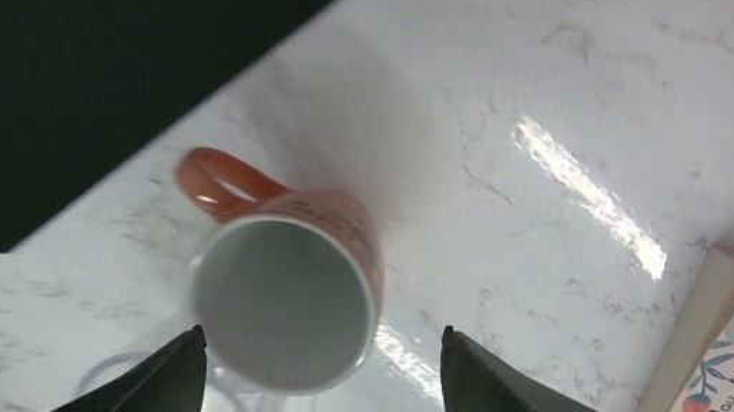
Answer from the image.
Measured only along the gripper's pointing direction, how far away from the fingertips is the mug at (292, 260)?
(A) 0.096m
(B) 0.208m
(C) 0.141m
(D) 0.307m
A
am i left of the mug at (292, 260)
(A) Yes
(B) No
B
Is the separation between the book and the tool tip below 0.09m?
(A) Yes
(B) No
B
